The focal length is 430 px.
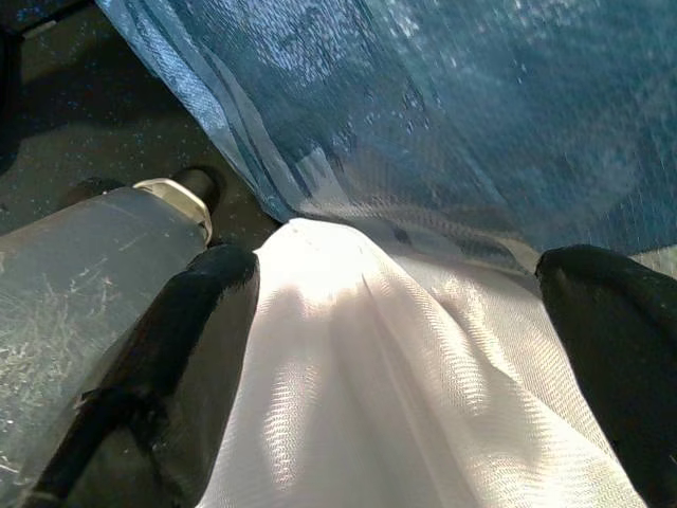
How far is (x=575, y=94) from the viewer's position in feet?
0.343

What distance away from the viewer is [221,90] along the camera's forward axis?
0.822ft

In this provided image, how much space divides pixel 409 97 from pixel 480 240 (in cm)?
7.7

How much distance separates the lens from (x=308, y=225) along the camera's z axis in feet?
0.836

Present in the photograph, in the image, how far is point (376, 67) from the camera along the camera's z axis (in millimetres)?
140

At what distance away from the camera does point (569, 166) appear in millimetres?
122

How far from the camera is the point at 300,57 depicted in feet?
0.531

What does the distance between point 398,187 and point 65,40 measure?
1.947ft

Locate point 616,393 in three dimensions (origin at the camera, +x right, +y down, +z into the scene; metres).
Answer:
(0.050, 0.026, 0.077)

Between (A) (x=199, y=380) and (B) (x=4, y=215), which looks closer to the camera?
(A) (x=199, y=380)

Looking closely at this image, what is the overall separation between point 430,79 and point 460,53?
0.014 m

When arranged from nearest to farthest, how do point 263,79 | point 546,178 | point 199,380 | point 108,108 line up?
point 199,380
point 546,178
point 263,79
point 108,108

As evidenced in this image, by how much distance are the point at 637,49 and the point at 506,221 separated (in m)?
0.075

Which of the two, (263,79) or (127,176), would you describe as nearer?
(263,79)

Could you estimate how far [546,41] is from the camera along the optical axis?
0.325 ft

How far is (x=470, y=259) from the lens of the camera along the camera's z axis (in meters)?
0.217

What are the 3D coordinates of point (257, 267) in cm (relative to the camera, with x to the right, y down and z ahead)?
(-1.8, 0.4, 9.7)

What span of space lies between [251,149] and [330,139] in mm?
103

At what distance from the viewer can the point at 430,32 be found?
117 millimetres

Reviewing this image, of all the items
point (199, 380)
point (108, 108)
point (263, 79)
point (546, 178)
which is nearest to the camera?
point (199, 380)

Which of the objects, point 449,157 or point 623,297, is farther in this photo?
point 449,157

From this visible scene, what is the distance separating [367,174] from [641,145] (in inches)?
4.33

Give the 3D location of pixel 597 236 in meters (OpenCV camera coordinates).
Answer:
(0.082, -0.004, 0.135)
